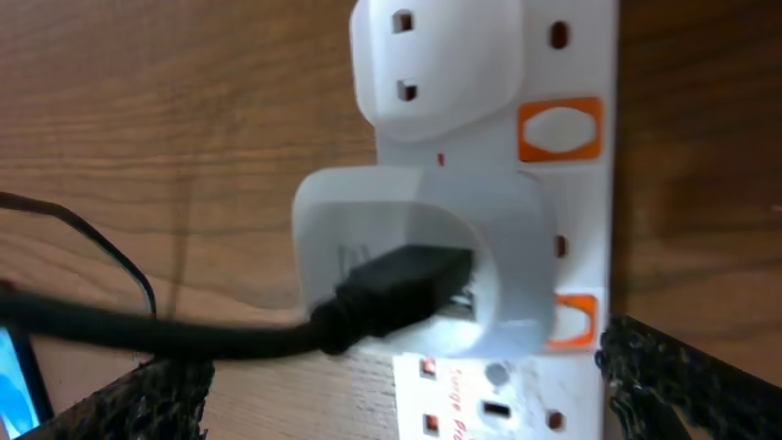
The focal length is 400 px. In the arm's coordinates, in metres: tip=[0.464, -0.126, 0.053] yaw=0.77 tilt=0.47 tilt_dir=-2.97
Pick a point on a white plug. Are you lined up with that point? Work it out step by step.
White plug: at (370, 209)
Going straight down, the gripper lands at: (390, 358)
Error right in the picture ~ -0.004 m
Error up in the picture ~ 0.037 m
Picture right, in the arm's axes = (cos(yaw), sin(yaw)) = (cos(0.77), sin(0.77)) = (0.718, 0.696)
Picture up, in the arm's axes = (-sin(yaw), cos(yaw)) = (-0.696, 0.718)
Move = error right * picture right + error up * picture up = -0.004 * (0.718, 0.696) + 0.037 * (-0.696, 0.718) = (-0.029, 0.024) m
New position = tip + move = (0.464, -0.126) + (-0.029, 0.024) = (0.435, -0.102) m
Distance to move = sqrt((-0.029)**2 + 0.024**2) = 0.038 m
Lined up (within 0.02 m)? 0.038 >= 0.02, so no
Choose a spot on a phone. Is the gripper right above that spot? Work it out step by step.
Phone: at (26, 405)
Going straight down, the gripper lands at: (390, 358)
Error right in the picture ~ -0.344 m
Error up in the picture ~ -0.150 m
Picture right, in the arm's axes = (cos(yaw), sin(yaw)) = (cos(0.77), sin(0.77)) = (0.718, 0.696)
Picture up, in the arm's axes = (-sin(yaw), cos(yaw)) = (-0.696, 0.718)
Move = error right * picture right + error up * picture up = -0.344 * (0.718, 0.696) + (-0.150) * (-0.696, 0.718) = (-0.143, -0.347) m
New position = tip + move = (0.464, -0.126) + (-0.143, -0.347) = (0.321, -0.473) m
Distance to move = sqrt((-0.143)**2 + (-0.347)**2) = 0.375 m
Lined up (within 0.02 m)? 0.375 >= 0.02, so no
